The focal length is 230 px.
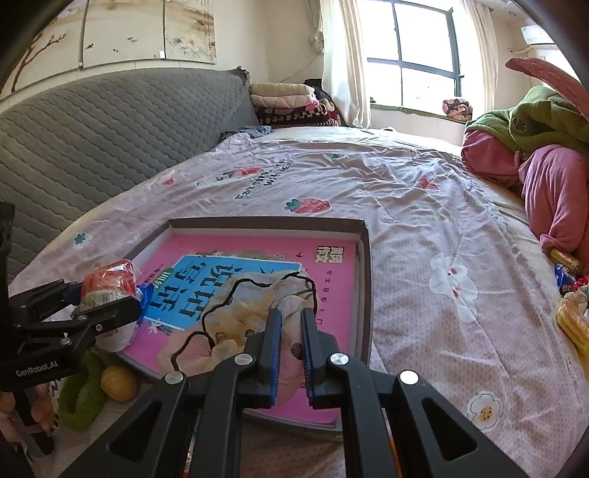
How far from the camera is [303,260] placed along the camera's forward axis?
0.827ft

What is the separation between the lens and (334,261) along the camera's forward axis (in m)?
0.24

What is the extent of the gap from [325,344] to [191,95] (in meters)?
1.38

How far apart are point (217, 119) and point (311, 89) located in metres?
0.91

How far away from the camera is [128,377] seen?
0.415 feet

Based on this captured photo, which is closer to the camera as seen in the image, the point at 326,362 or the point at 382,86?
the point at 326,362

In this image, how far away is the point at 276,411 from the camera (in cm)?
12.3

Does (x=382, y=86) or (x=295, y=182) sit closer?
(x=295, y=182)

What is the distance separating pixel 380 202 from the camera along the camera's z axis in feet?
1.21

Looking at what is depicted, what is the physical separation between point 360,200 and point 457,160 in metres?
0.55

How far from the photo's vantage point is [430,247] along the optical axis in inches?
9.94

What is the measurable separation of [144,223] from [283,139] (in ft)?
2.88

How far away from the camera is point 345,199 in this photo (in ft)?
1.27

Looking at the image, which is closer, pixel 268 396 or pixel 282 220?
pixel 268 396

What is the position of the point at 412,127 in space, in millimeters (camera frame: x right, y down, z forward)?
(1408, -1529, 2049)

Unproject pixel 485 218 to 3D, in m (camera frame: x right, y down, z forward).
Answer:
(0.326, -0.067, 0.275)

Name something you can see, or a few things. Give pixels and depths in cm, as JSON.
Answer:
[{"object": "book", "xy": [258, 250], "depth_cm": 27.8}, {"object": "cream cloth pouch", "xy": [249, 305], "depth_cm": 12.9}, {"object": "bowl", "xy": [110, 281], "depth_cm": 13.8}]

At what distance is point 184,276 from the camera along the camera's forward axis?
252mm
